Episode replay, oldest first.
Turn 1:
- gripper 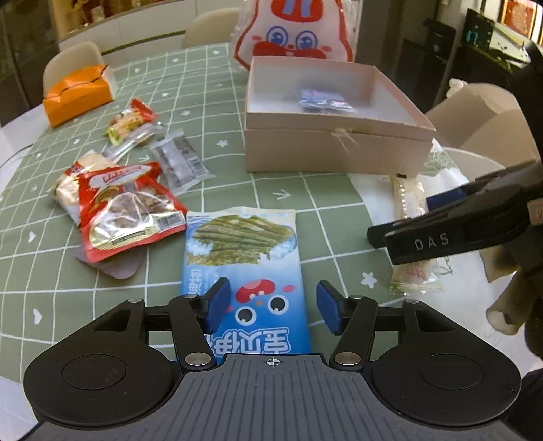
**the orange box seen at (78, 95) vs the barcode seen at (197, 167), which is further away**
the orange box

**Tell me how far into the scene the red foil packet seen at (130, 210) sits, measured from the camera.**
0.196 m

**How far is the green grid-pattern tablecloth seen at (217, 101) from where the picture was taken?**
0.358 m

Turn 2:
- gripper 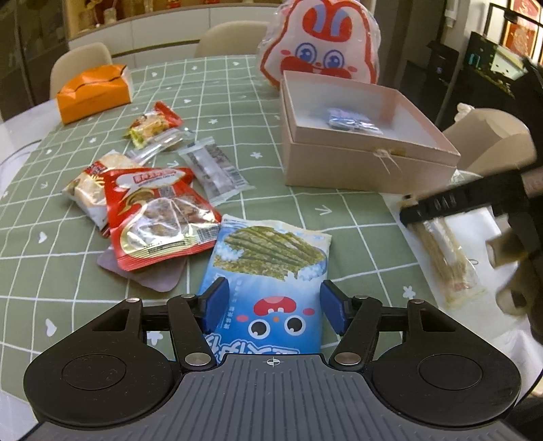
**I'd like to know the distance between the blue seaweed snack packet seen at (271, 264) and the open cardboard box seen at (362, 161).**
0.142 m

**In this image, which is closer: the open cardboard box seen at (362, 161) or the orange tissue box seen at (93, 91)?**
the open cardboard box

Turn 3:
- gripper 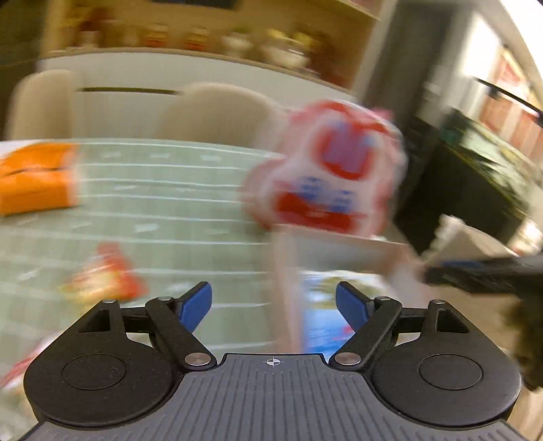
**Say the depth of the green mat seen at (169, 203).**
0.369 m

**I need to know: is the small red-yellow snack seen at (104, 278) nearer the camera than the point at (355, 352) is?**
no

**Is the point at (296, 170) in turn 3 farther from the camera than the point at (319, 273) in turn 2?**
yes

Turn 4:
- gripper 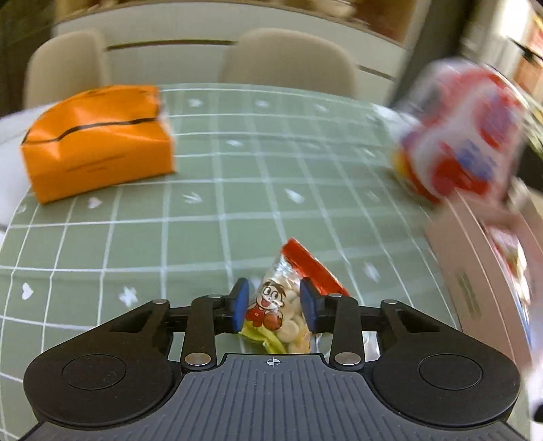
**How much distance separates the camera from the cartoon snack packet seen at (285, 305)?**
0.153 m

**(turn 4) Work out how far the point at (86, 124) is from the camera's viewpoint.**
0.166 m

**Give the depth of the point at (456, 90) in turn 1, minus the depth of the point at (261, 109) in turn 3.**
-0.279 m

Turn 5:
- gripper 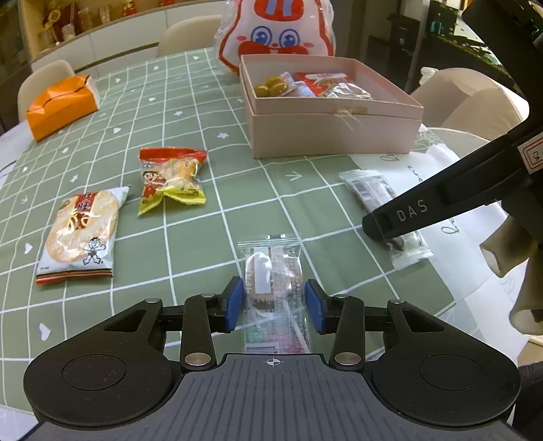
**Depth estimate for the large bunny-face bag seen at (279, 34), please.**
0.342 m

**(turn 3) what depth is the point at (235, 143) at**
0.766 m

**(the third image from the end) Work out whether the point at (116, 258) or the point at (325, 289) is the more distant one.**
the point at (325, 289)

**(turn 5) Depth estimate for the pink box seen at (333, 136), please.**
0.250 m

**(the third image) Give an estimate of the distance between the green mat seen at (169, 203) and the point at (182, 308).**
0.307 m

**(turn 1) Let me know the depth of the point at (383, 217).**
0.221 m

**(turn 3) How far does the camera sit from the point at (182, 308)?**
0.096 m

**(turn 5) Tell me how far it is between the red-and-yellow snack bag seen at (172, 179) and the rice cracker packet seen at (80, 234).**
0.096 m

